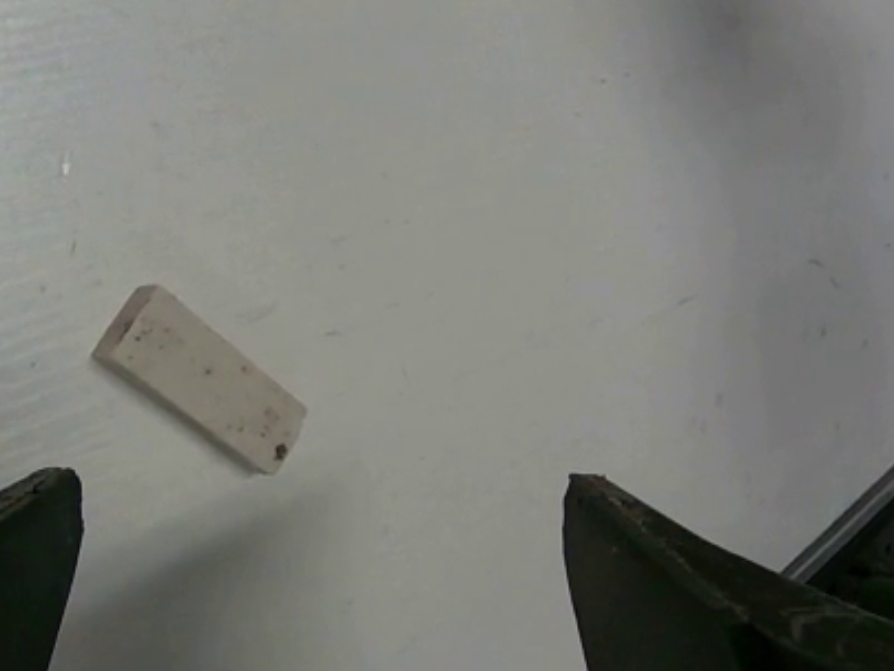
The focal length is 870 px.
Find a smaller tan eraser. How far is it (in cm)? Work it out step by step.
Pixel: (156, 342)
Edge pixels: (118, 316), (295, 439)
Span in pixels = √((295 - 118)² + (439 - 316)²) = 216 px
Actual span ≈ 5.4 cm
Distance from the camera = focal length · actual span / span in pixels = 870 · 5.4 / 216 = 21.8 cm
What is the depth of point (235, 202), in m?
0.22
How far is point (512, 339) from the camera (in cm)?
28.8
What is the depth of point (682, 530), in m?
0.11
